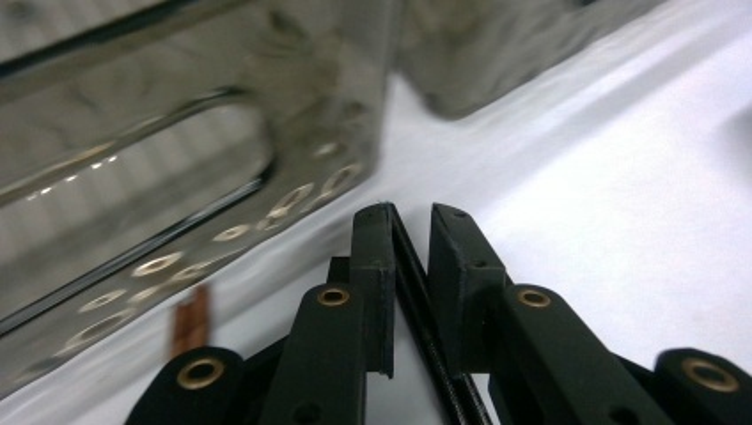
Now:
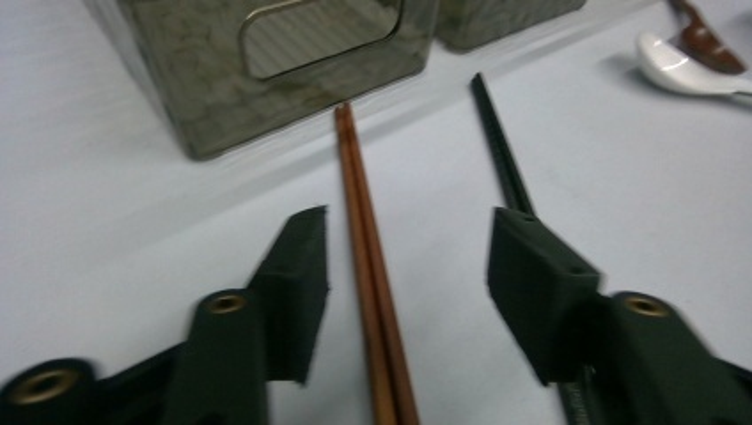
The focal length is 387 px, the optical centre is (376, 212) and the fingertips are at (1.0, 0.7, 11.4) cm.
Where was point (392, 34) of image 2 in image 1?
[266, 176]
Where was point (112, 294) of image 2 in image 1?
out of view
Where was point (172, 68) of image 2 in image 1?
out of view
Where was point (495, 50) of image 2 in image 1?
[524, 104]
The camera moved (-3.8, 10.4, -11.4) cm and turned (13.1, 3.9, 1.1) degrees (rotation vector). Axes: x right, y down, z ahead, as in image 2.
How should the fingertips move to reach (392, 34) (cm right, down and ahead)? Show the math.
In image 1: (266, 176)
Lens distortion: small
Without the rotation = (266, 176) rotated by (-13.1, -3.9, -1.1) degrees = (236, 268)
Disparity in y = 268 − 34 = 234 px
Pixels from centre = 268 − 212 = 56 px
Depth = (focal length × move down − pixels from centre × move ahead) / disparity = (387 × 10.4 − 56 × (-11.4)) / 234 = (4024.8 − (-638.4)) / 234 = 4663.2 / 234 = 19.9 cm
Right of the camera = (x − centre x) × depth / focal length = (392 − 376) × 19.9 / 387 = 0.8 cm
Down from the camera = (y − centre y) × depth / focal length = (34 − 212) × 19.9 / 387 = -9.2 cm
From the fingertips = (right, down, depth) − fingertips = (0.8, -9.2, 19.9) − (1.0, 0.7, 11.4) = (-0.2, -9.9, 8.5) cm
Between the fingers? no
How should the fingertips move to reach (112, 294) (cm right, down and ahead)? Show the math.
In image 1: out of view, so can't triangulate
Depth ≈ 14.2 cm
Right of the camera = (x − centre x) × depth / focal length = (112 − 376) × 14.2 / 387 = -9.7 cm
Down from the camera = (y − centre y) × depth / focal length = (294 − 212) × 14.2 / 387 = 3.0 cm
From the fingertips = (right, down, depth) − fingertips = (-9.7, 3.0, 14.2) − (1.0, 0.7, 11.4) = (-10.7, 2.3, 2.8) cm
Between the fingers? no
